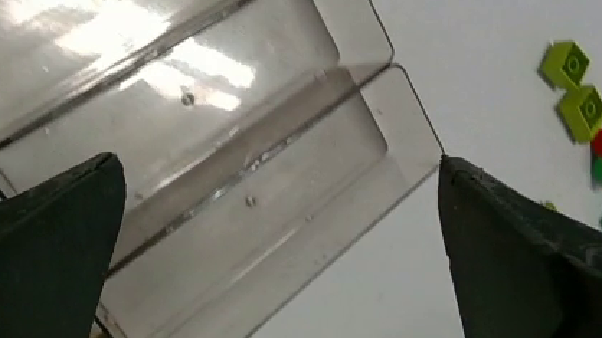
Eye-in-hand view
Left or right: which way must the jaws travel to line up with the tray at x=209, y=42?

left

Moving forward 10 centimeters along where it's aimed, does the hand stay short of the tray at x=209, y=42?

Yes

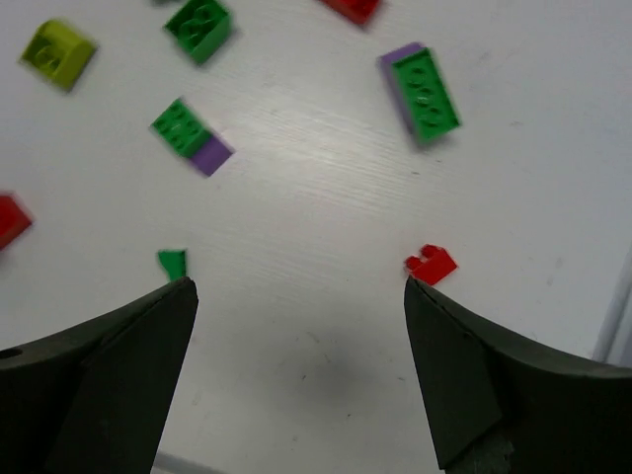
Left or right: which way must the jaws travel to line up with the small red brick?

right

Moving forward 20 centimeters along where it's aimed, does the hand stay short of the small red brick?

No

